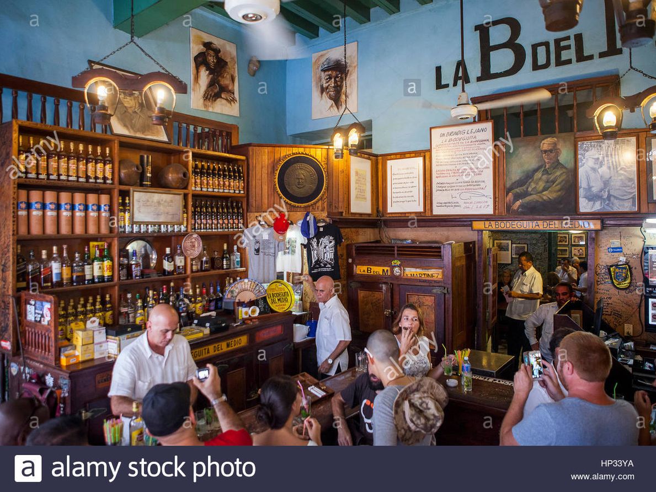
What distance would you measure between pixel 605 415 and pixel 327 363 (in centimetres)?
280

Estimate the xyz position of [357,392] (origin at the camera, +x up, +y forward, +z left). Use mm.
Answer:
(-1026, 3047, -204)

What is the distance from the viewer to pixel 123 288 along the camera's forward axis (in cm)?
480

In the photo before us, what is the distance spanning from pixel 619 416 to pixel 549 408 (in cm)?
33

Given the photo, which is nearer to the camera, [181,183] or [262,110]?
[181,183]

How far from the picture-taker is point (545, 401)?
2567 millimetres

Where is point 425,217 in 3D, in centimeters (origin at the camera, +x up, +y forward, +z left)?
(45, 671, -150)

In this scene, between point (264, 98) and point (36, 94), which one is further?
point (264, 98)

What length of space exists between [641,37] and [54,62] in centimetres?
547

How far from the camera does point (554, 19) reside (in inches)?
80.1

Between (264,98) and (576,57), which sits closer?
(576,57)

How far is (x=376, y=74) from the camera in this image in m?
7.36

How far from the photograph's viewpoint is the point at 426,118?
6901 mm

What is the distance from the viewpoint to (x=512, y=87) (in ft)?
20.4

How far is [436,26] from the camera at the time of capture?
22.4 feet

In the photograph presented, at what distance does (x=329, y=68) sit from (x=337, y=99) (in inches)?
23.3

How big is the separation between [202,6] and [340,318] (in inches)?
203

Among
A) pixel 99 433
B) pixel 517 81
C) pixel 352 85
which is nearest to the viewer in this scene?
pixel 99 433

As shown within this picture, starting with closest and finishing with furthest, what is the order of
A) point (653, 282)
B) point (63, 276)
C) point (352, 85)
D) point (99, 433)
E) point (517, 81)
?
point (99, 433), point (63, 276), point (653, 282), point (517, 81), point (352, 85)

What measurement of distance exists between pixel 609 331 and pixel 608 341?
54cm

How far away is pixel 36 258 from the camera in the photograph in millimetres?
4151

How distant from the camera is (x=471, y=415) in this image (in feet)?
11.4

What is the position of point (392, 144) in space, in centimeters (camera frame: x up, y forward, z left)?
(168, 722, -107)
